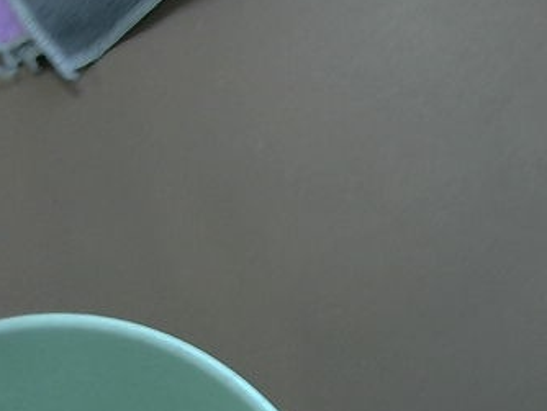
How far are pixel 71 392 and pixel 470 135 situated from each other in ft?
0.56

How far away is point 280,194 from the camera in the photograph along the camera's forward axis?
29.3 cm

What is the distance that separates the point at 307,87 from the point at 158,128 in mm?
64

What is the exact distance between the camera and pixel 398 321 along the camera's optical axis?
0.27m

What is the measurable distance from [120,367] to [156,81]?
0.16 m

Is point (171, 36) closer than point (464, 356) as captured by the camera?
No

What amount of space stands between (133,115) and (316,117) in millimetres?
79

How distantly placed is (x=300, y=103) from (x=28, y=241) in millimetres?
124

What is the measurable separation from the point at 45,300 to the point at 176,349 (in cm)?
12.1

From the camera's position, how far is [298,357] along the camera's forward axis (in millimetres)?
271

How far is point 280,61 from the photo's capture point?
0.31 metres

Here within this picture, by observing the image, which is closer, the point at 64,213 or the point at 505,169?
the point at 505,169

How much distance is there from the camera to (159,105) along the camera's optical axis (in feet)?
1.05

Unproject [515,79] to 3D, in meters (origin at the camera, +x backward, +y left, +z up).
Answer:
(-0.285, -0.091, 0.048)

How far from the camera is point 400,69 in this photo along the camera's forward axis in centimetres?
29.7

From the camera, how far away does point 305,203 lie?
0.29 m

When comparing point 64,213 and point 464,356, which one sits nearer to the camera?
point 464,356

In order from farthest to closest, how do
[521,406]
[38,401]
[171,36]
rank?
[171,36] > [521,406] > [38,401]

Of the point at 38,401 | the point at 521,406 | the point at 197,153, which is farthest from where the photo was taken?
the point at 197,153

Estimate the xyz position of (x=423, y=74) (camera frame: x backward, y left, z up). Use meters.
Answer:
(-0.295, -0.058, 0.051)

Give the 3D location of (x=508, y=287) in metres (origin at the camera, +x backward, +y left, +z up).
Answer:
(-0.261, -0.082, -0.029)

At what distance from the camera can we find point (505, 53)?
11.38 inches

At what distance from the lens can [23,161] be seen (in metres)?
0.33
